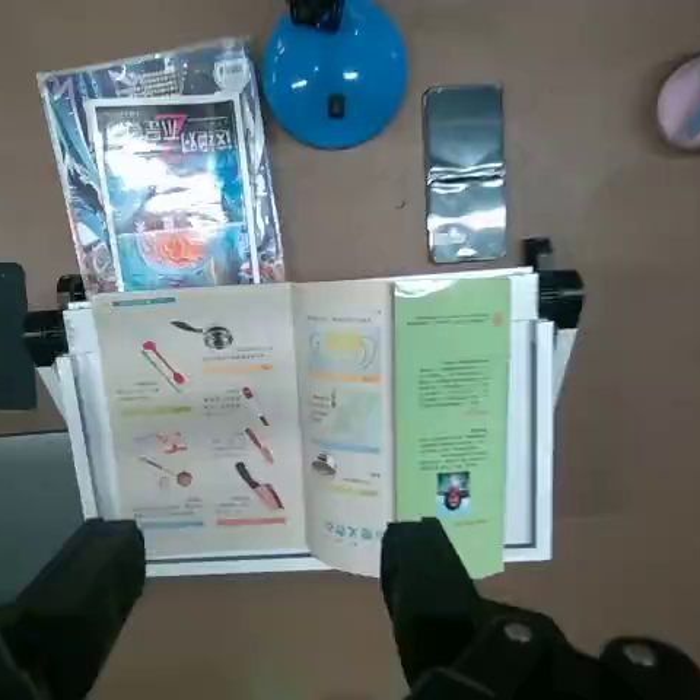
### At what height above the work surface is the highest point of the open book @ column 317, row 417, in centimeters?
17.7

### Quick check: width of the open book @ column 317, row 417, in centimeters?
32.9

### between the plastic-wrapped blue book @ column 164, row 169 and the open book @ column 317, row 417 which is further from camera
plastic-wrapped blue book

